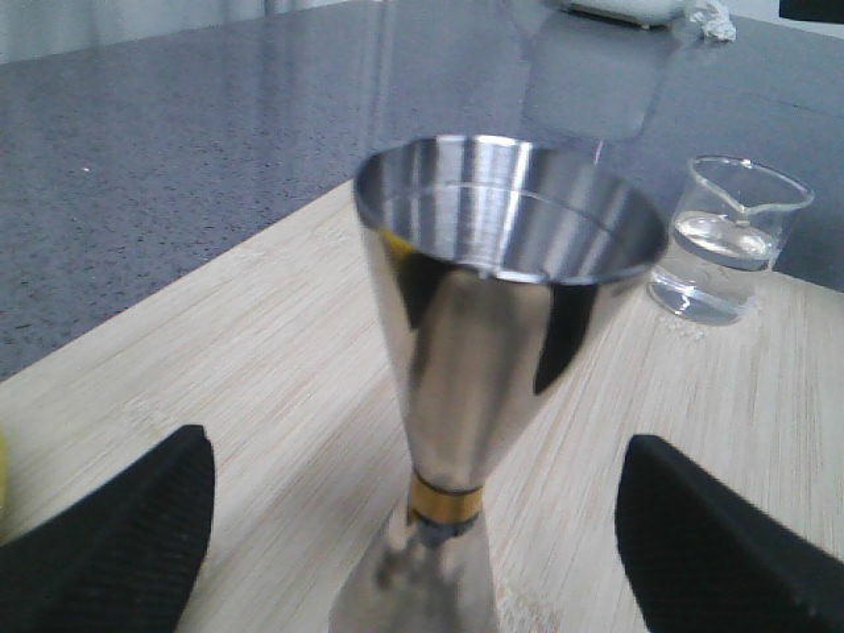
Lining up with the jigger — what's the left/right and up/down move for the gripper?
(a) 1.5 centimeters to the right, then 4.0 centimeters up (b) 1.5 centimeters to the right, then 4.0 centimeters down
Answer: (a)
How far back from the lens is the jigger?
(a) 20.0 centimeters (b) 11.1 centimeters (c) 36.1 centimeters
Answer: (b)
